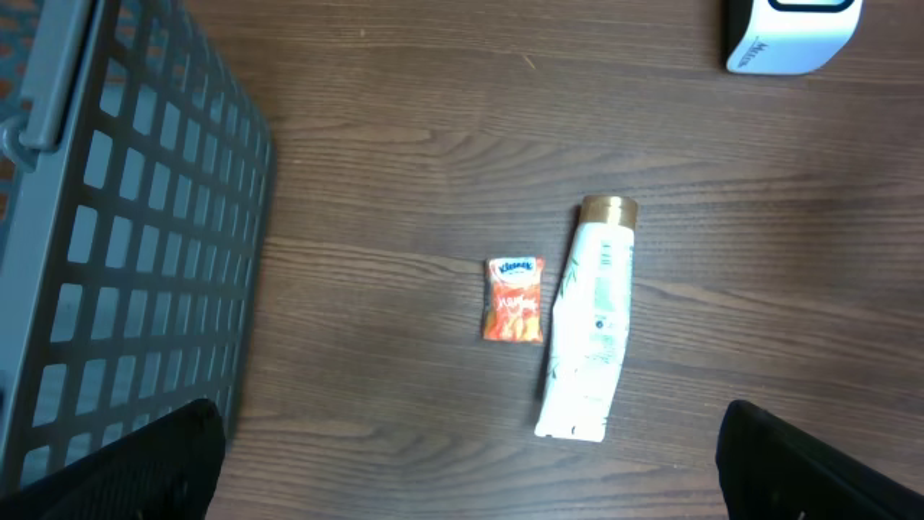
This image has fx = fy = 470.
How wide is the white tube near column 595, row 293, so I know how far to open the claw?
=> Close to 62 millimetres.
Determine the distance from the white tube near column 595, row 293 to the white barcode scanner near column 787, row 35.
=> I'd say 279 millimetres.
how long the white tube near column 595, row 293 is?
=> It measures roughly 208 millimetres.
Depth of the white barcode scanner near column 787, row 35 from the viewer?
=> It's about 400 millimetres away.
